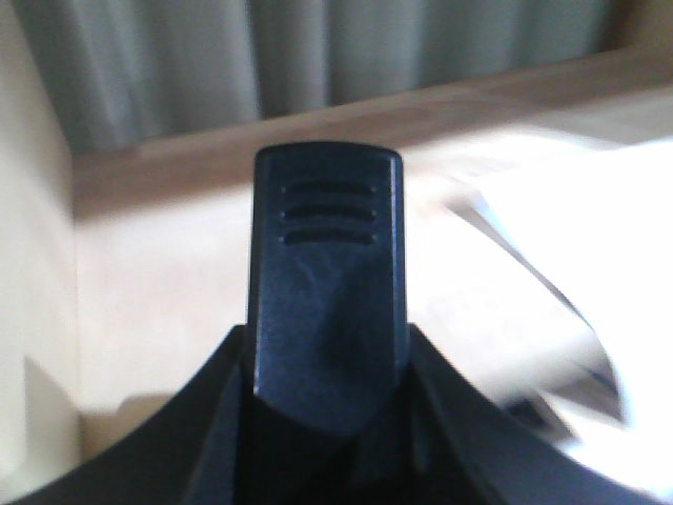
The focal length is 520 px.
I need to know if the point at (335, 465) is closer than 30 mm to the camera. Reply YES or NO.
NO.
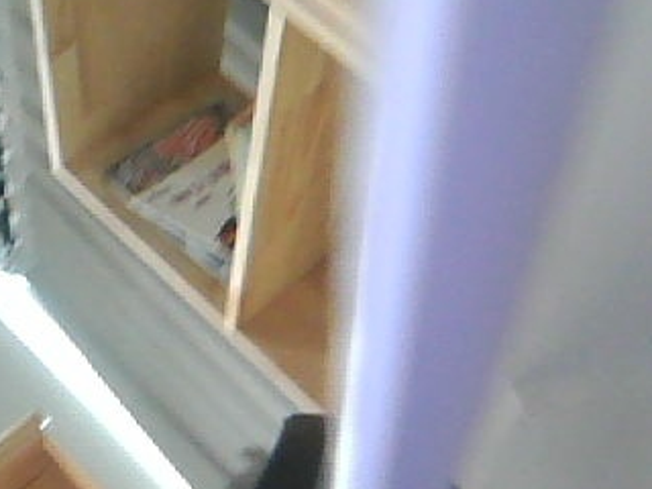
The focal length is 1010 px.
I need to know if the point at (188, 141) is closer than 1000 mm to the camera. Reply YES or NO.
NO.
